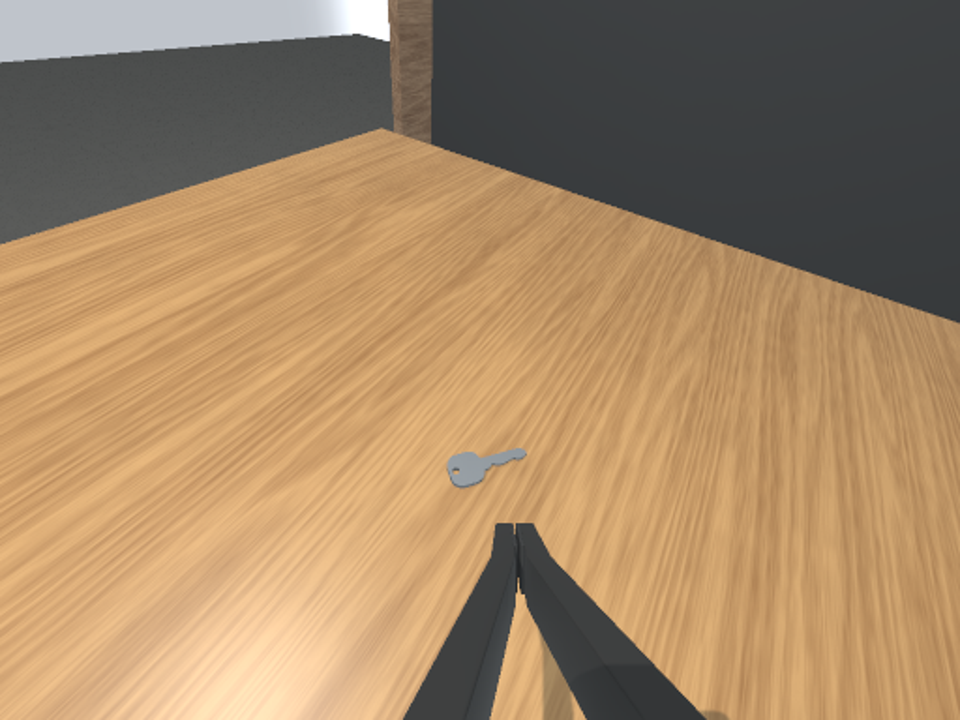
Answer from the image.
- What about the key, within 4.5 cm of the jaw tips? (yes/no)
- No
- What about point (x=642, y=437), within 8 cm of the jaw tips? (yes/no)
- No
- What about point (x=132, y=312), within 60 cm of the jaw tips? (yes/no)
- Yes
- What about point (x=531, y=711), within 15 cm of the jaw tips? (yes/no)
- Yes
